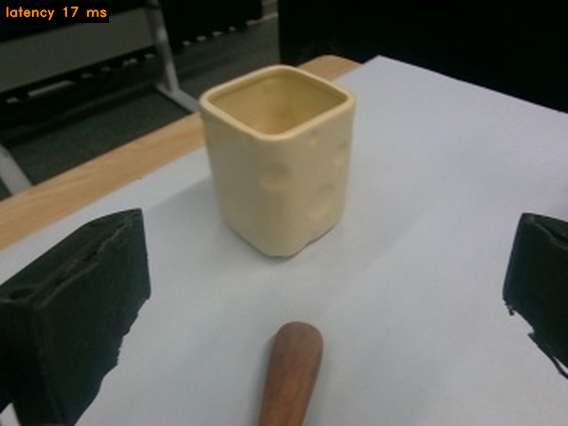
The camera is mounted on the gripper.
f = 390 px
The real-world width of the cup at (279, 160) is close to 0.097 m.
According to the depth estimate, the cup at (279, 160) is 0.224 m from the camera.
